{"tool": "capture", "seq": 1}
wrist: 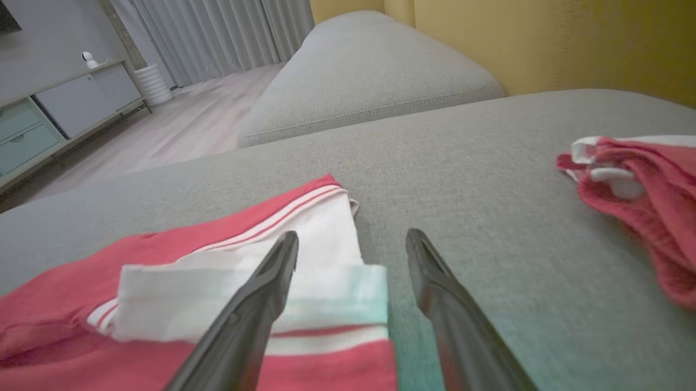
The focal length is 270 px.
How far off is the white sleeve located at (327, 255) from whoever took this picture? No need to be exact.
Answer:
154 millimeters.
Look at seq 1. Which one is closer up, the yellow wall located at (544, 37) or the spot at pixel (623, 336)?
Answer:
The spot at pixel (623, 336).
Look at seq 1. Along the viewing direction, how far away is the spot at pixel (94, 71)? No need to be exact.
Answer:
1953 millimeters.
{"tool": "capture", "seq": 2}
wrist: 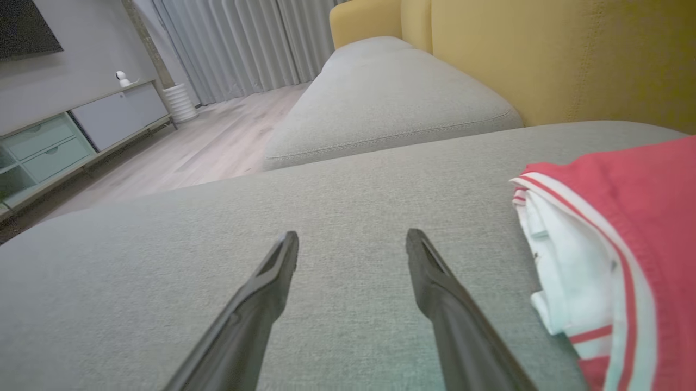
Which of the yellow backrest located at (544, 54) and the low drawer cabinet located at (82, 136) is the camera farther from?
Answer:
The low drawer cabinet.
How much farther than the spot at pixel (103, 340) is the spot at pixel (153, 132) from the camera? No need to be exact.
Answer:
2539 millimeters.
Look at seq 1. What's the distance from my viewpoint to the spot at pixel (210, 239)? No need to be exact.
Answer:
183 millimeters.
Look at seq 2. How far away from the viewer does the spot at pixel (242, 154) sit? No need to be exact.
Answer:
1624 millimeters.
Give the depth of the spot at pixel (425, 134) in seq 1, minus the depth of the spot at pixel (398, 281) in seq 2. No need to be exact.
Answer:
100 millimeters.
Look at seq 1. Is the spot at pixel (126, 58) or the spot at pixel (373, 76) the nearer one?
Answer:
The spot at pixel (373, 76).
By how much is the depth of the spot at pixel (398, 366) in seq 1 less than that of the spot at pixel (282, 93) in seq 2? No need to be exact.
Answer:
2899 millimeters.
